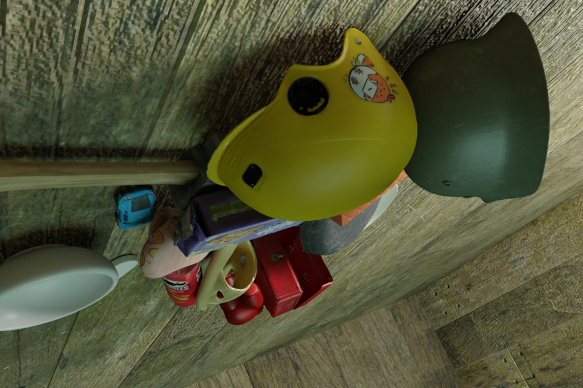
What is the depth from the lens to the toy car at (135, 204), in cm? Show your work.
Edge pixels: (133, 186), (133, 227)
Actual size parallel to the image plane: about 5.3 cm
Size in the image = 227 - 186 = 41 px
Focal length: about 570 px
Depth = focal length * actual size / size in the image = 570 * 5.3 / 41 = 73.7 cm
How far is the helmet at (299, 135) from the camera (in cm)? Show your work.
Edge pixels: (391, 65), (257, 211)
Actual size parallel to the image plane: about 22.0 cm
Size in the image = sqrt((391 - 257)^2 + (211 - 65)^2) = 198 px
Depth = focal length * actual size / size in the image = 570 * 22.0 / 198 = 63.3 cm
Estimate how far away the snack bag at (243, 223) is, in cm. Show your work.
Edge pixels: (184, 255), (301, 221)
Actual size parallel to the image plane: about 15.5 cm
Size in the image = sqrt((301 - 184)^2 + (255 - 221)^2) = 122 px
Depth = focal length * actual size / size in the image = 570 * 15.5 / 122 = 72.4 cm
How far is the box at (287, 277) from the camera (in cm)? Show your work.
Edge pixels: (274, 233), (303, 305)
Actual size parallel to the image plane: about 14.7 cm
Size in the image = sqrt((303 - 274)^2 + (305 - 233)^2) = 78 px
Depth = focal length * actual size / size in the image = 570 * 14.7 / 78 = 107.4 cm
